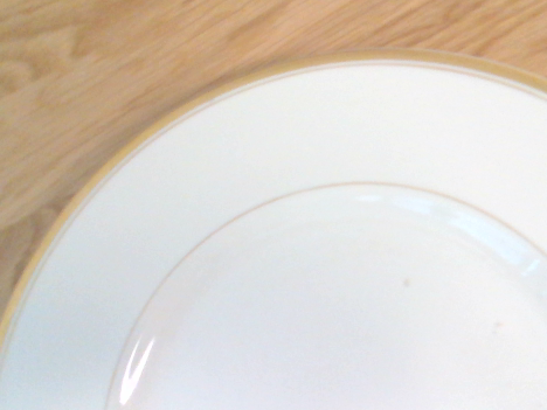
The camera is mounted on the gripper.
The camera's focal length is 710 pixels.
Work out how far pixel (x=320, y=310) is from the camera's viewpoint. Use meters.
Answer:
0.236 meters
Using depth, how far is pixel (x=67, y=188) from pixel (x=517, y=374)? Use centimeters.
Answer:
17.5 centimeters
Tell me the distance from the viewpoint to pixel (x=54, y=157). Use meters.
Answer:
0.280 meters
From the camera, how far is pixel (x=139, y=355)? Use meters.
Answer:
0.244 meters
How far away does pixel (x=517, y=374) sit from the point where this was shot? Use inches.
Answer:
8.5 inches
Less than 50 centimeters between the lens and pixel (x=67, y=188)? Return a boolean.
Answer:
True
